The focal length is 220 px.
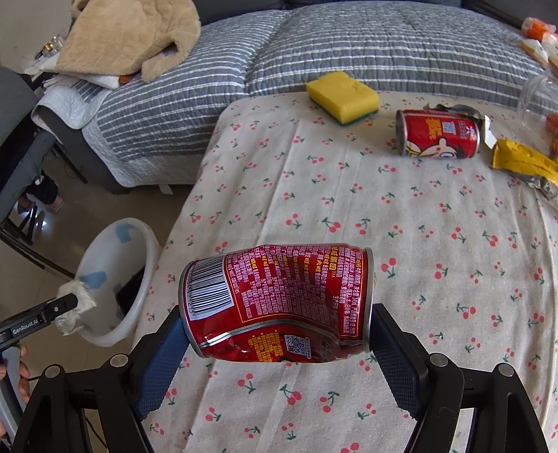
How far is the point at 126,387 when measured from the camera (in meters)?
0.059

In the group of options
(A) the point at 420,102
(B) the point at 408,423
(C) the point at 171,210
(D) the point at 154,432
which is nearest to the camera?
(B) the point at 408,423

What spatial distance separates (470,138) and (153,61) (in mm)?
598

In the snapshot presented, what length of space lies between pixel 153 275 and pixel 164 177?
1.522ft

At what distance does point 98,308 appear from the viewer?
322 millimetres

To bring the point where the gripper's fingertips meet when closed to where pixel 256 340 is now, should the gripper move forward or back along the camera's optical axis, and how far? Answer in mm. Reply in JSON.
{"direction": "back", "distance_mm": 28}

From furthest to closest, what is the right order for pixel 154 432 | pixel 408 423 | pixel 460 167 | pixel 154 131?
pixel 154 131
pixel 460 167
pixel 154 432
pixel 408 423

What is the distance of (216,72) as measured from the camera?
0.387m

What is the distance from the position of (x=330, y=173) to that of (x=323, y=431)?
23.5cm

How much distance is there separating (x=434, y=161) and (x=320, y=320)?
0.231 m

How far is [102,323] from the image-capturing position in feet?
1.018

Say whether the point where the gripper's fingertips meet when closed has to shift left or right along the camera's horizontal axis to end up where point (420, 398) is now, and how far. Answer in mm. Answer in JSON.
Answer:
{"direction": "right", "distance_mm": 41}

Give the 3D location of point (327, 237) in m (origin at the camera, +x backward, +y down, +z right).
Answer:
(-0.221, 0.002, 0.041)

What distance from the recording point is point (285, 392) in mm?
165

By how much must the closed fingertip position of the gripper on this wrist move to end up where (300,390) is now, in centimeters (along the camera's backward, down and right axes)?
(-3.4, 7.8, 1.4)

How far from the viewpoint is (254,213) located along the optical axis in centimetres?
25.4

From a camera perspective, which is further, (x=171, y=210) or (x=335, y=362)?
(x=171, y=210)

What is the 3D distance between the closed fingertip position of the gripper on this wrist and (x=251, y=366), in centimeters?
8.7

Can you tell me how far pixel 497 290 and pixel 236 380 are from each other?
228 mm

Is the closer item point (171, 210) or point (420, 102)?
point (420, 102)

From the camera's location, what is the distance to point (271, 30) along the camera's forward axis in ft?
1.643

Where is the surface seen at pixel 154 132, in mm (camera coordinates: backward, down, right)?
(-496, -228, -282)

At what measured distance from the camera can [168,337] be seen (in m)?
0.086

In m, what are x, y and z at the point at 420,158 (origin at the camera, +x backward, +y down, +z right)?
(-0.239, -0.083, 0.152)

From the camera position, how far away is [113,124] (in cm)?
50.2

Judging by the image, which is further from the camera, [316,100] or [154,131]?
[154,131]

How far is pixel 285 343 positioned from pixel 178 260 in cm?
19.2
